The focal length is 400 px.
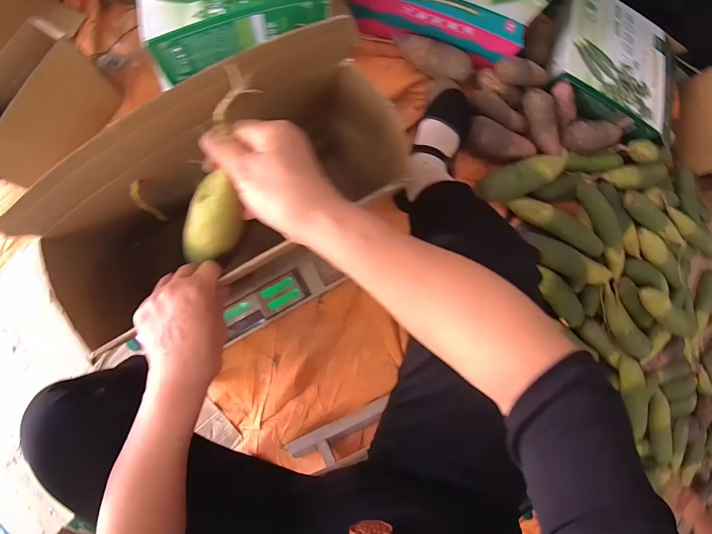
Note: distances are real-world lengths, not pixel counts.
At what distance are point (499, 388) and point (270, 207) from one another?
195mm

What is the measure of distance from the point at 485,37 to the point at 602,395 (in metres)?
0.703

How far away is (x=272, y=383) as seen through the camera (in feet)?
2.289

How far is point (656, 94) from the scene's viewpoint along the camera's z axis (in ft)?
2.229

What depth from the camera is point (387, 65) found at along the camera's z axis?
738mm

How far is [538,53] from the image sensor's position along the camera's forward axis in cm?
78.4

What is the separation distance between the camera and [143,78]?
76.8 cm

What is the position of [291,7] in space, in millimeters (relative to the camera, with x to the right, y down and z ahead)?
(-91, -363, 472)

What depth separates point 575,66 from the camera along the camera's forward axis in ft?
2.192

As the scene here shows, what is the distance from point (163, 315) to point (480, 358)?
24.9 centimetres

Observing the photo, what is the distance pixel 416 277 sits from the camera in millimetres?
252

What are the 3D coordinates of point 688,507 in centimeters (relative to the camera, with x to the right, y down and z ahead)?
(95.7, 67.1, 69.4)

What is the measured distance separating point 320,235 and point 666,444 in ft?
3.291

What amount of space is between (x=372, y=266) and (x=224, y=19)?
1.391 feet

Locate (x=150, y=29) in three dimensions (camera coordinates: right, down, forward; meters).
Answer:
(-0.280, -0.328, 0.427)

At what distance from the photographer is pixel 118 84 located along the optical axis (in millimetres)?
674

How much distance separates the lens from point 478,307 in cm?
24.2

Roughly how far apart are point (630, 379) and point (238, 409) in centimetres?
80.3
